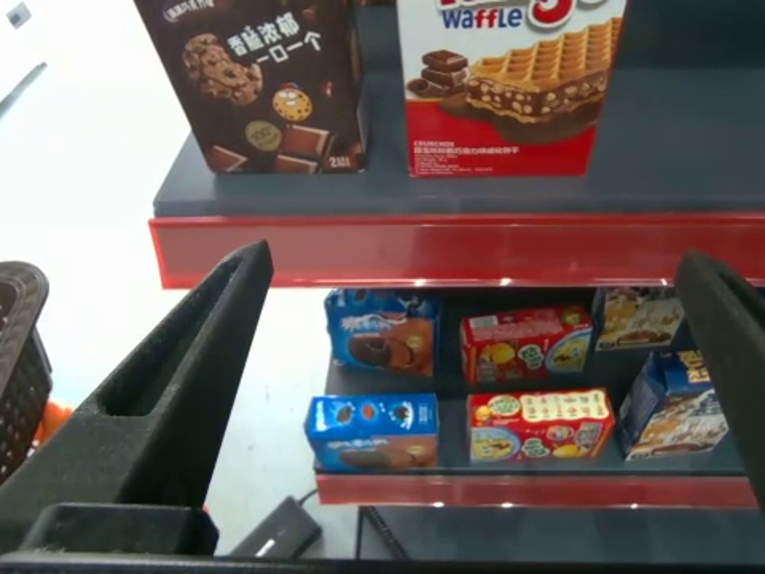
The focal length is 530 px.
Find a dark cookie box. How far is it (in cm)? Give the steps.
Position in the image: (260, 58)
Endpoints: (174, 86), (360, 86)
Size in pixels = 360 - 174 = 186 px
Physical size ~ 8.8 cm
Depth = focal length * physical size / size in pixels = 530 * 8.8 / 186 = 25.1 cm
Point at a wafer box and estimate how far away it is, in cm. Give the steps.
Position in the image: (507, 58)
Endpoints: (405, 88), (608, 88)
Size in pixels = 608 - 405 = 203 px
Physical size ~ 9.1 cm
Depth = focal length * physical size / size in pixels = 530 * 9.1 / 203 = 23.8 cm
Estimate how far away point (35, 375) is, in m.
0.347
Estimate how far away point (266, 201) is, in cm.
27.2
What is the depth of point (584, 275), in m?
0.281
